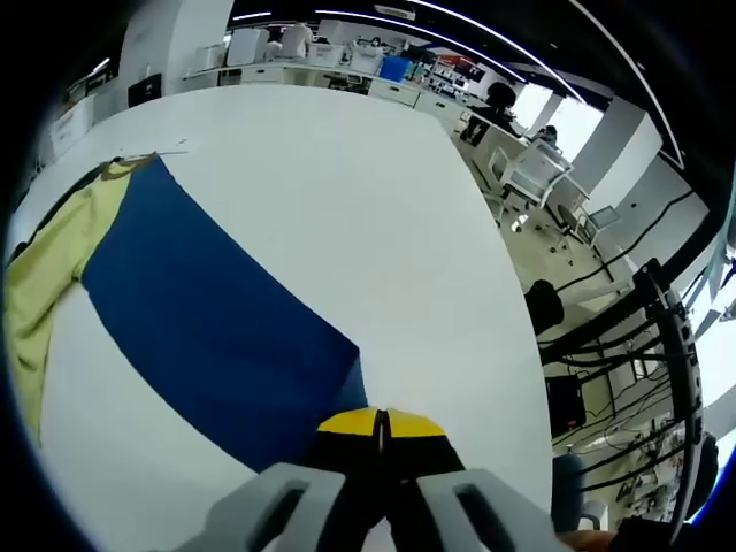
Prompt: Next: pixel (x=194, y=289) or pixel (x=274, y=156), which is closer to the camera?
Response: pixel (x=194, y=289)

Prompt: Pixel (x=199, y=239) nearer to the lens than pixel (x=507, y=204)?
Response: yes

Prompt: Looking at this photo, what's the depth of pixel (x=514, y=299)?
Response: 21.8 centimeters

